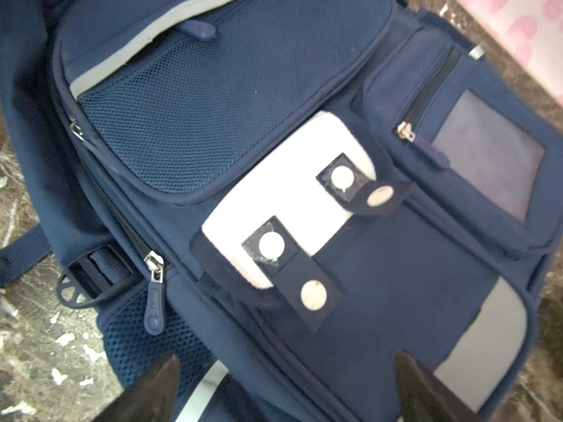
Of the two, the point at x=504, y=154 and the point at x=457, y=293, the one nearest the camera is the point at x=457, y=293.
Of the two, the point at x=174, y=148 and the point at x=331, y=55, the one nearest the camera is the point at x=174, y=148.
The distance from the camera to the point at x=173, y=141 is 14 cm.
The range from the camera to the point at x=418, y=305 is 15 cm.
